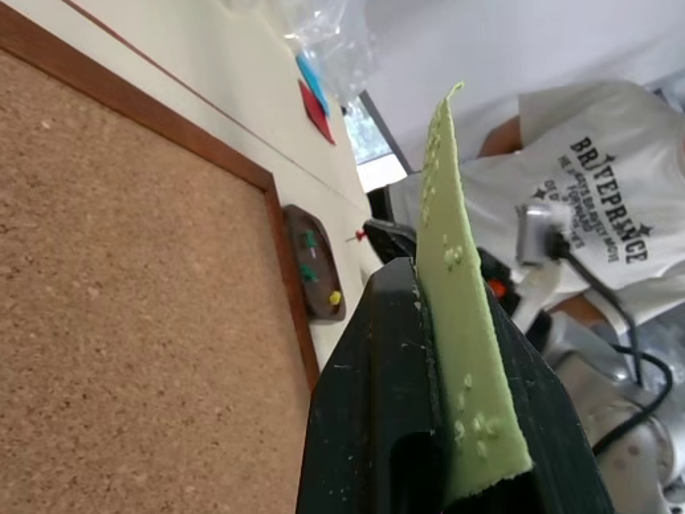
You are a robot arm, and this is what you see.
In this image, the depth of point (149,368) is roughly 18.8cm.
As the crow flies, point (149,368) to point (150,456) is 2.9cm.
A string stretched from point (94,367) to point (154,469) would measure 4.0cm.
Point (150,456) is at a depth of 17.7cm.
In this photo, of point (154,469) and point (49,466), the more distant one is point (154,469).
